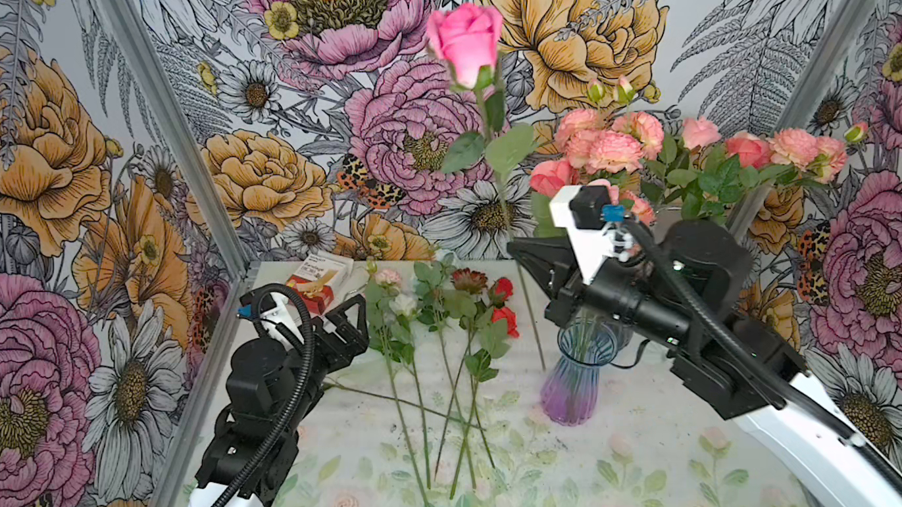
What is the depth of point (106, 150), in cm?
80.2
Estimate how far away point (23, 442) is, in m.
0.650
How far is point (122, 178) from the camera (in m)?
0.843
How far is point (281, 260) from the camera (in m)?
1.272
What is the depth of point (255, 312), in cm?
59.2
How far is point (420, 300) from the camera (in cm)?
112.5
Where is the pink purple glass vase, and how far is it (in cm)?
(570, 392), 87.0 cm
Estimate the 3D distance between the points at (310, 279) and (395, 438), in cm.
43.4
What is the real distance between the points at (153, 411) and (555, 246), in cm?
81.7
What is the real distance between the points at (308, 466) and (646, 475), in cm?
60.9
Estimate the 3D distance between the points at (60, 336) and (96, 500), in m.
0.268
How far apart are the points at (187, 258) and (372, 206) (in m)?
0.404
